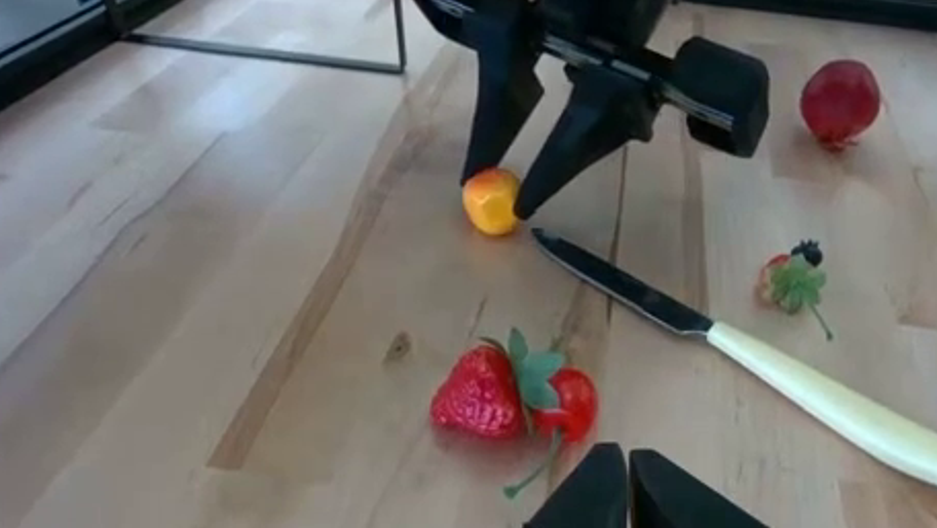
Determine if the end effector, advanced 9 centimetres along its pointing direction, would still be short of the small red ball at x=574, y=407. yes
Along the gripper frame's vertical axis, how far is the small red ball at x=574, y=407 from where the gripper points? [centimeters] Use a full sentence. The up/down offset of the small red ball at x=574, y=407 from the tool axis, in gripper coordinates, is 4.0 centimetres down.
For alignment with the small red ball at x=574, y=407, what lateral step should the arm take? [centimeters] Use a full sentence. The horizontal offset in the image from the tool tip to the small red ball at x=574, y=407 is 0.8 centimetres to the left.
